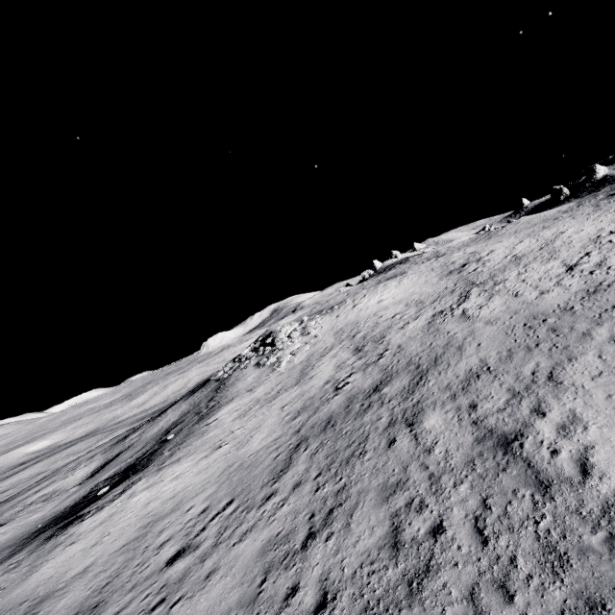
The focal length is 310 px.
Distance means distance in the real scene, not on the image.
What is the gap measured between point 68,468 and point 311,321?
127 ft

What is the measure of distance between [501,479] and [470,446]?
64.2 inches

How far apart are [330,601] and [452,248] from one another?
54.3 meters

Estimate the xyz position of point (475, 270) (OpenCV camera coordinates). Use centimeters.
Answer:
(1559, -344, 2859)

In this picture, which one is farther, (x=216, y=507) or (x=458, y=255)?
(x=458, y=255)

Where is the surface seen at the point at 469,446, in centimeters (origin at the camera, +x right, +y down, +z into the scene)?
(535, 459, 1016)

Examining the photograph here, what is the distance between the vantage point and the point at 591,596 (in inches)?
217

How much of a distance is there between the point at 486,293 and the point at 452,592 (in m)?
19.5

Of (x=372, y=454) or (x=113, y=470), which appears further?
(x=113, y=470)

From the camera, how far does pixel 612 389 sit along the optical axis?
381 inches

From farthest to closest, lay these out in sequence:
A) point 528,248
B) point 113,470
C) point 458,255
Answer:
point 458,255 > point 528,248 > point 113,470

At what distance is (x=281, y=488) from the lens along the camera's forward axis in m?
12.5

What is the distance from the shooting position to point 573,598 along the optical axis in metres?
5.60

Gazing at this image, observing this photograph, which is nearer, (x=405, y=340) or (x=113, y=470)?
(x=405, y=340)

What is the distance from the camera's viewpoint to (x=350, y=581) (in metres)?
7.68

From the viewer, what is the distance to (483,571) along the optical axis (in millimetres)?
6641

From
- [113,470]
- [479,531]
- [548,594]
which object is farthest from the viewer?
[113,470]

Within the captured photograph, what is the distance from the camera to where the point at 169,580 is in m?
10.4

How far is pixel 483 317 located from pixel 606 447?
1138cm

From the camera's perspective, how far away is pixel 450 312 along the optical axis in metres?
21.8

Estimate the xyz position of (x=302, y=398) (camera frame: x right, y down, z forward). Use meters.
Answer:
(-0.35, 5.93, 20.09)

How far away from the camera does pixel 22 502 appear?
98.4 feet

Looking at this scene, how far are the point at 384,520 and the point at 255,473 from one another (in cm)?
739
